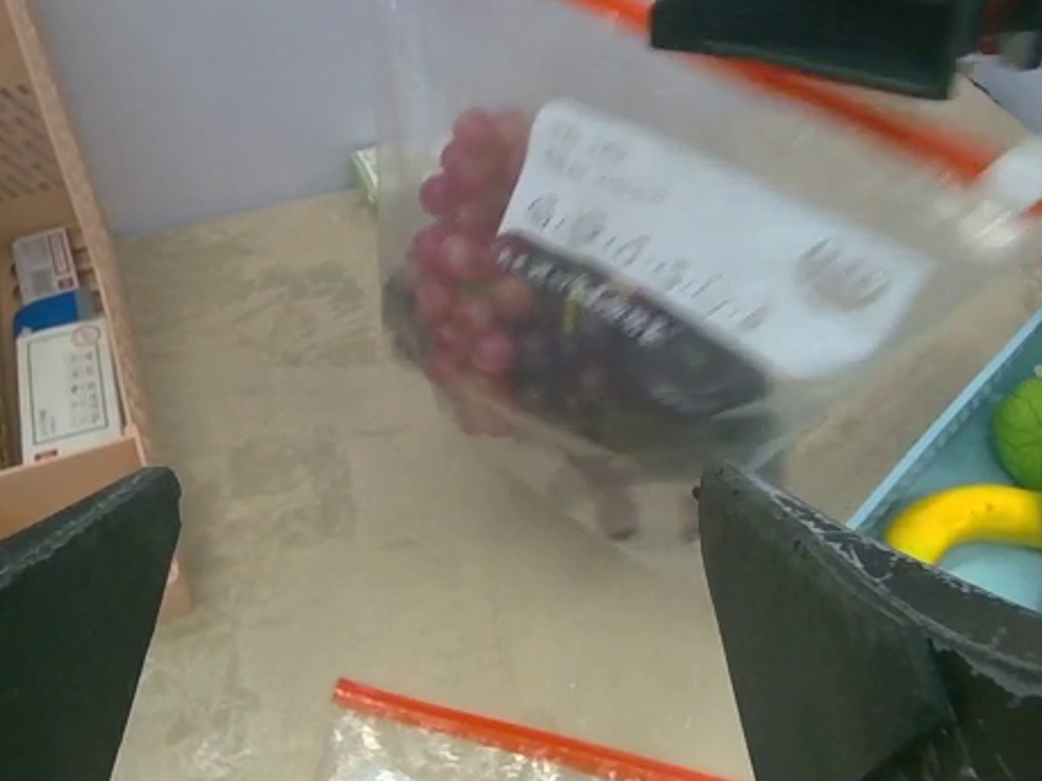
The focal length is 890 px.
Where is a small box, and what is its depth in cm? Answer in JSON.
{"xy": [71, 413], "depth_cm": 51.4}
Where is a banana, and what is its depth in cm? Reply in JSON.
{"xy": [986, 511], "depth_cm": 51.5}
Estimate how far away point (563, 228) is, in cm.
32.8
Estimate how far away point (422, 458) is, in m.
0.559
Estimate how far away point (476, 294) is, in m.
0.371
